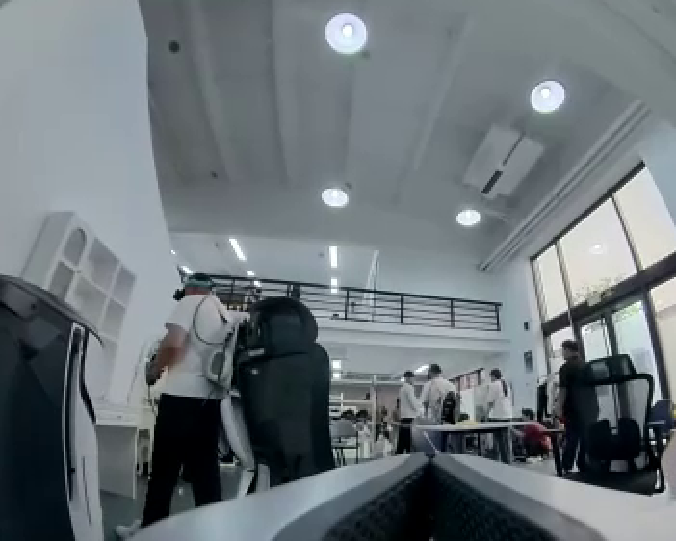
(1) What's the camera's distance to the spot at (207, 189)?
Solution: 6.96 m
(2) What's the camera's distance to the spot at (517, 126)?
Solution: 4.53 m
(3) What's the camera's distance to the spot at (260, 463)?
Solution: 0.81 m
(4) What's the camera's distance to the spot at (260, 445)?
Solution: 0.90 m
(5) What's the camera's distance to the spot at (453, 168)?
Solution: 5.79 m
(6) What's the camera's distance to the spot at (513, 66)?
Solution: 3.72 m
(7) how far the spot at (260, 463) from the spot at (517, 126)
Solution: 6.08 m
